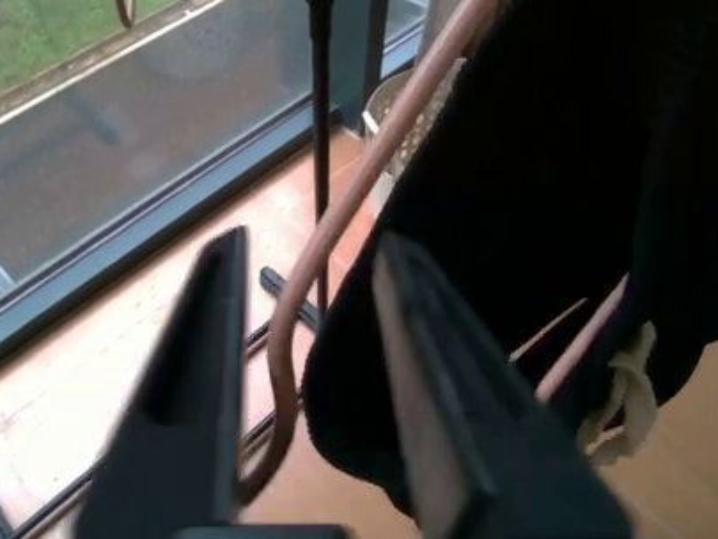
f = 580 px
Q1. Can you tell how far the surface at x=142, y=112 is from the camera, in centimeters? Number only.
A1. 123.2

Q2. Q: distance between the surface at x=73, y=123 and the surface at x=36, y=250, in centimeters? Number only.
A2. 31.4

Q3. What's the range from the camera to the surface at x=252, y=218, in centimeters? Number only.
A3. 150.2

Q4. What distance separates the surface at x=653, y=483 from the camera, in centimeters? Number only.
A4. 119.0

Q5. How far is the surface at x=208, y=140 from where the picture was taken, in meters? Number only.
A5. 1.455

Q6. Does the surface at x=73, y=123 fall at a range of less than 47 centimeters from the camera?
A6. no

